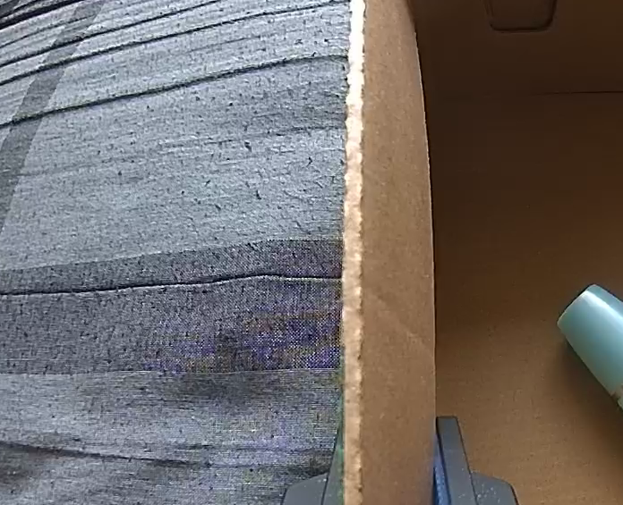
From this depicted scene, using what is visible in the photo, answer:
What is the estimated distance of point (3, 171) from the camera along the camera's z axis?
29.2cm

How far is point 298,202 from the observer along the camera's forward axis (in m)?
0.23

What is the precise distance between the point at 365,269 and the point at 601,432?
0.402ft

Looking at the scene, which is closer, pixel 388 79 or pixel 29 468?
pixel 388 79

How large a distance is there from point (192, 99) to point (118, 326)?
0.13 metres

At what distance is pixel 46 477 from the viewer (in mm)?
193

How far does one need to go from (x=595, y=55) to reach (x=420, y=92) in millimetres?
116

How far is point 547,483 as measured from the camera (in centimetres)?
15.3

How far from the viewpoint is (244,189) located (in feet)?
0.78

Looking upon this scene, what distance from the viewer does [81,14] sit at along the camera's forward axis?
1.191 feet

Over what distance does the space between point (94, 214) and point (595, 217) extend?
22.4 cm

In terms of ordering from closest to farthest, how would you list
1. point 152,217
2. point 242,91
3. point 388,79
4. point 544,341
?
point 388,79
point 544,341
point 152,217
point 242,91

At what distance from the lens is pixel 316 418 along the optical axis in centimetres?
18.2

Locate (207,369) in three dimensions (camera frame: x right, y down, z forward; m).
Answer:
(-0.040, 0.043, 0.201)

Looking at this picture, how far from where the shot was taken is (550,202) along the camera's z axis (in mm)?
199

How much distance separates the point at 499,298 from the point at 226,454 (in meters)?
0.11

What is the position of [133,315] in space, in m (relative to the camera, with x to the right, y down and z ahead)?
(-0.074, 0.025, 0.221)

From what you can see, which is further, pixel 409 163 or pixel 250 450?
pixel 250 450

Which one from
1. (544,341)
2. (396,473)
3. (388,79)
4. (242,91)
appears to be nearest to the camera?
(396,473)

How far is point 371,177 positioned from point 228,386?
12.3 centimetres

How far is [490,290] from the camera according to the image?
18.9 centimetres

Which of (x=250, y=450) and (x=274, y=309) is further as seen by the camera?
(x=274, y=309)

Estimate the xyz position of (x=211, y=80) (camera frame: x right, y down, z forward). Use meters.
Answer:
(-0.055, -0.092, 0.283)
